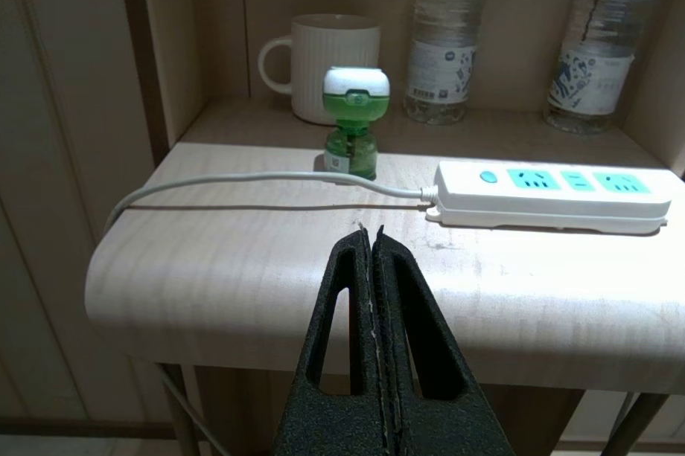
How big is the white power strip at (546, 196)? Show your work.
Physical size ≈ 15.1 cm
Edge pixels: (438, 191), (670, 202)
Size in the image = √((670 - 438)² + (202 - 191)²) = 232 px
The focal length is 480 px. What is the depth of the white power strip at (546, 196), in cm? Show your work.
Depth = focal length × physical size / size in the image = 480 × 15.1 / 232 = 31.2 cm
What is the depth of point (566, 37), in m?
0.445
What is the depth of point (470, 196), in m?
0.312
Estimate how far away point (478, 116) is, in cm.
49.6
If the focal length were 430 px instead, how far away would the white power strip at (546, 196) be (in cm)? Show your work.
Depth = focal length × physical size / size in the image = 430 × 15.1 / 232 = 28.0 cm
